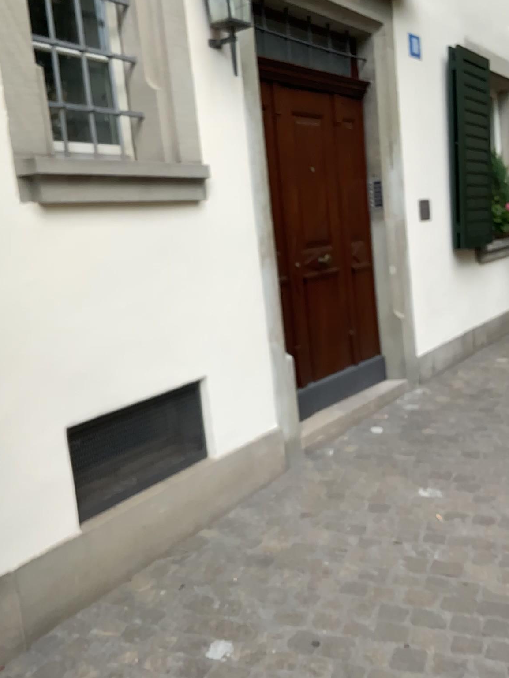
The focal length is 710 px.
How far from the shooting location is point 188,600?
2434mm

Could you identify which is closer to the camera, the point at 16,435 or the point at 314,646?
the point at 314,646

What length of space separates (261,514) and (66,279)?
1.32 m

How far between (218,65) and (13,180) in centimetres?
137

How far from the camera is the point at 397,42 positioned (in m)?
4.53

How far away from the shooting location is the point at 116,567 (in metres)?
2.59

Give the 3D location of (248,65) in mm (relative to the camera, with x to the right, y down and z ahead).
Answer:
(-29, -1307, 3339)

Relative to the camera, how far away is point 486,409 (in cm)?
428

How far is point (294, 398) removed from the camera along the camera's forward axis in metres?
4.07

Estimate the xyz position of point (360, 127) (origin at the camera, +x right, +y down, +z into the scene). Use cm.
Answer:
(70, -139, 462)

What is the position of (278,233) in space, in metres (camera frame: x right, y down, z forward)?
(0.13, -0.60, 4.04)

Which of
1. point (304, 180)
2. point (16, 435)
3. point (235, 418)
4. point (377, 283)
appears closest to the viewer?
point (16, 435)

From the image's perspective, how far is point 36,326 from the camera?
7.68 ft

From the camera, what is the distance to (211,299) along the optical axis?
317cm

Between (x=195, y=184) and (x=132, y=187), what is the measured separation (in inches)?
15.5

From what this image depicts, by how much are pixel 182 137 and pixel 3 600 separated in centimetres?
189

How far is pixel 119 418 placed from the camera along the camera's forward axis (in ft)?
8.95

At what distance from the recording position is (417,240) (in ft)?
16.1

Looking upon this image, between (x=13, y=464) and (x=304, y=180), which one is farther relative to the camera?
(x=304, y=180)

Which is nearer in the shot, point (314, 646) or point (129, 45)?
point (314, 646)

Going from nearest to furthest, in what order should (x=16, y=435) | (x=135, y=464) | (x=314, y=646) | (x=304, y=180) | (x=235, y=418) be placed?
(x=314, y=646)
(x=16, y=435)
(x=135, y=464)
(x=235, y=418)
(x=304, y=180)

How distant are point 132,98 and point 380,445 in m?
2.15

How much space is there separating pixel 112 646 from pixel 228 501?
1.06 meters
